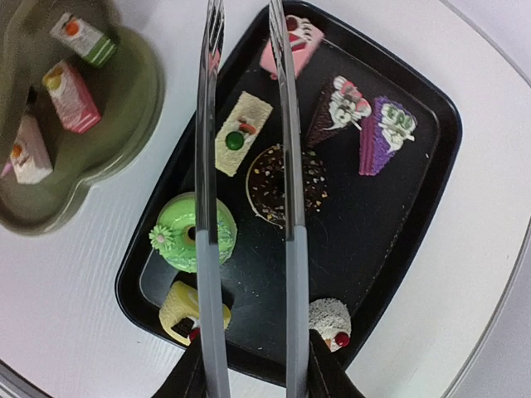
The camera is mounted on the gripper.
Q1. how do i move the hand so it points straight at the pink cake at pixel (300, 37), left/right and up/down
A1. Right: 35 millimetres / up: 114 millimetres

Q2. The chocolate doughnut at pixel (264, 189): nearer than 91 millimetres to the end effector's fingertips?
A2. No

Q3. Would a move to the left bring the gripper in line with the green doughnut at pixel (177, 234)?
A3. Yes

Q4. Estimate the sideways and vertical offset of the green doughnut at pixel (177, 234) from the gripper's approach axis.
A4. Left: 64 millimetres / down: 35 millimetres

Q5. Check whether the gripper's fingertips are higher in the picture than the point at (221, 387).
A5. Yes

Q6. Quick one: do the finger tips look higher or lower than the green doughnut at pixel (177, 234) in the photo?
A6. Lower

